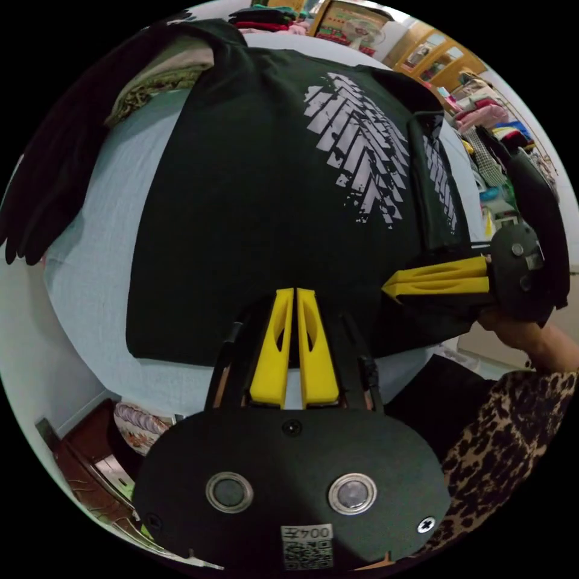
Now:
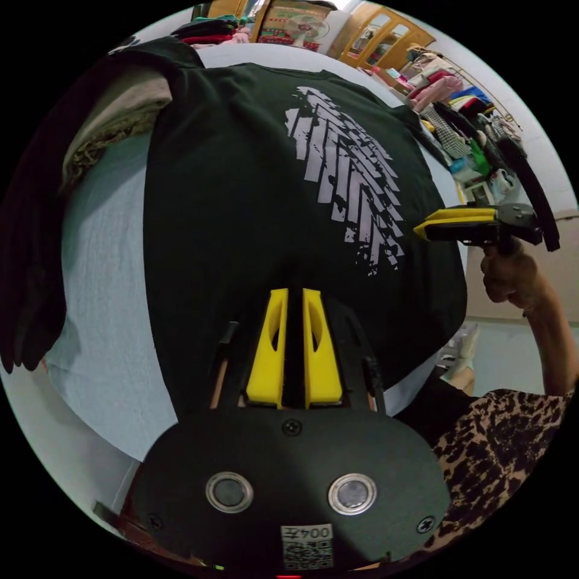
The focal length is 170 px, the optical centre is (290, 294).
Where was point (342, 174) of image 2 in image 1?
[346, 135]
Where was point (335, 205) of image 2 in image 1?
[333, 154]
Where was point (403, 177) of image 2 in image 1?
[416, 157]
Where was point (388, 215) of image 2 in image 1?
[390, 179]
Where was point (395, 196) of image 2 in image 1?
[403, 167]
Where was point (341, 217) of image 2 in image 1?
[337, 164]
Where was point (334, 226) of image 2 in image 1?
[327, 169]
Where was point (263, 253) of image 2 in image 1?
[252, 174]
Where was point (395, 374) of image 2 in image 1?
[373, 347]
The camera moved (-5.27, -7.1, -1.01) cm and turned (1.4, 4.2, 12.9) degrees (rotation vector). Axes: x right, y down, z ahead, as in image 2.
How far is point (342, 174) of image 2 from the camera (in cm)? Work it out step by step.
Same point in image 1: (346, 135)
Lens distortion: too large to triangulate
Depth by eye ≈ 18.8 cm
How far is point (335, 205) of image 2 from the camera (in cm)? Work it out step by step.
Same point in image 1: (333, 154)
Lens distortion: too large to triangulate
Depth by eye ≈ 18.4 cm
